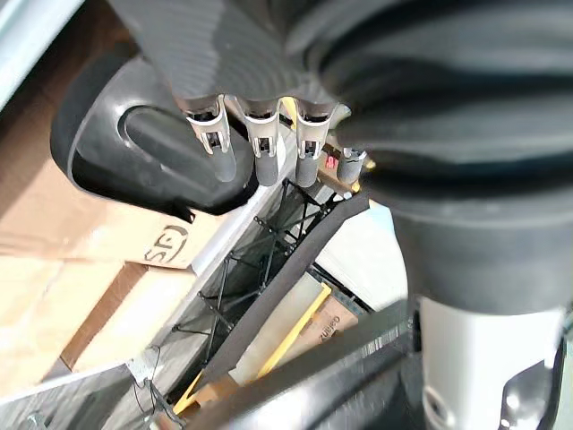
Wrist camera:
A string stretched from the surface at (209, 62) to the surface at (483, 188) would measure 3 inches.
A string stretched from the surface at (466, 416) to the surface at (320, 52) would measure 3 inches.
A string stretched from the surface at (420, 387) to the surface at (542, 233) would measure 2 inches.
